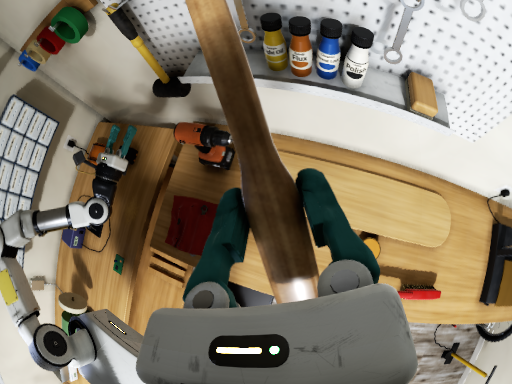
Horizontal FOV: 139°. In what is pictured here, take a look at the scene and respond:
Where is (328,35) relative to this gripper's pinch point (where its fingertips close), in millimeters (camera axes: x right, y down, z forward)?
(92, -222, 107)

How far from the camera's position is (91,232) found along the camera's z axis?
2.724 ft

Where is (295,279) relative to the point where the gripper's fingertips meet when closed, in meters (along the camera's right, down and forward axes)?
(0.012, 0.048, -0.011)

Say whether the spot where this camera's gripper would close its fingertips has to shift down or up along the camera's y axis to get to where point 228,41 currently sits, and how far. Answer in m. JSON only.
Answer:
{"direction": "up", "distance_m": 0.079}

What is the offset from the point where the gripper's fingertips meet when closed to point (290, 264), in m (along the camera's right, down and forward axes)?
(0.009, 0.038, -0.012)

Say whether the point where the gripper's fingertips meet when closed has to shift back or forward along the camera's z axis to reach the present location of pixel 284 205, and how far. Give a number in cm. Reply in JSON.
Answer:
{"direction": "back", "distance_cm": 1.8}

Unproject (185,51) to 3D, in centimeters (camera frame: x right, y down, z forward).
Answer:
(-16.7, -33.3, 40.7)

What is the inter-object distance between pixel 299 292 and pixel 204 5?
0.176 meters

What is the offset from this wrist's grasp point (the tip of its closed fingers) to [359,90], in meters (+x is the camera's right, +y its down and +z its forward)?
(0.167, -0.176, 0.182)

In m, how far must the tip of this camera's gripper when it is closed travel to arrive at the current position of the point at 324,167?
0.612

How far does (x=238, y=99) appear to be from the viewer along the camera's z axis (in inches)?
3.78

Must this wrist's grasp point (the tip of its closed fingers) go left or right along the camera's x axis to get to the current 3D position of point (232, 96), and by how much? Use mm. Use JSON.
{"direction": "left", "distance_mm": 22}

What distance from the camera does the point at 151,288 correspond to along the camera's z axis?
140.7 centimetres

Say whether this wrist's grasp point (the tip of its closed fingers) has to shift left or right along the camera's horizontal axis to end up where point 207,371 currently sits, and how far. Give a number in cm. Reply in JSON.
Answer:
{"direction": "left", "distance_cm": 2.1}

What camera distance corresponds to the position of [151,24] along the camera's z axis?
32.1 cm

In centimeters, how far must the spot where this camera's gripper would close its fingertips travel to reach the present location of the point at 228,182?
63.7

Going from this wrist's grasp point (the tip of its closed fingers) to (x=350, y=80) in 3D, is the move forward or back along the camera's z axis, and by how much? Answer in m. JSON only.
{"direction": "forward", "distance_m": 0.167}

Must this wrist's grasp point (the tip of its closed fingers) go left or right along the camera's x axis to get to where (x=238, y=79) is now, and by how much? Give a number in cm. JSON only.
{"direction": "left", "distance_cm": 1.9}

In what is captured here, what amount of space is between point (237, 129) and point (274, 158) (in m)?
0.023
